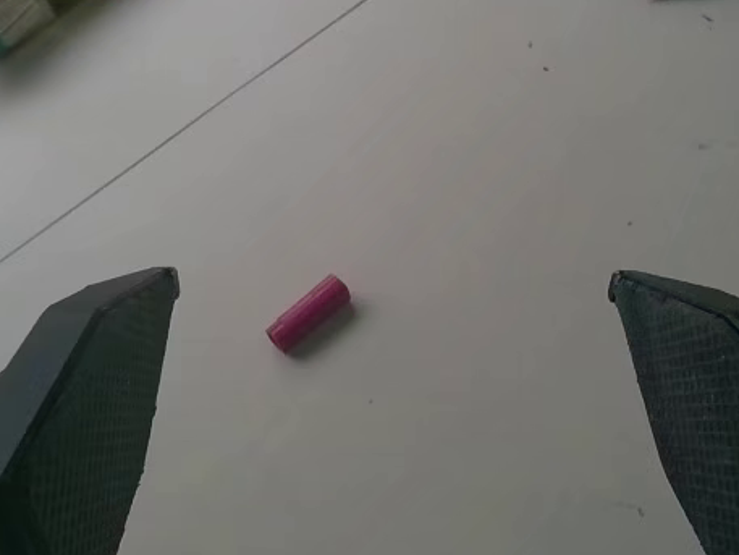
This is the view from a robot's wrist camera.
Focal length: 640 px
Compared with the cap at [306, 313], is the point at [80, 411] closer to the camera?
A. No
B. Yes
B
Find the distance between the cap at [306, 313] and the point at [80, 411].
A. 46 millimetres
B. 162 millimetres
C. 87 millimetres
B
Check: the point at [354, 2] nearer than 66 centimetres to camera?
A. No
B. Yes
B
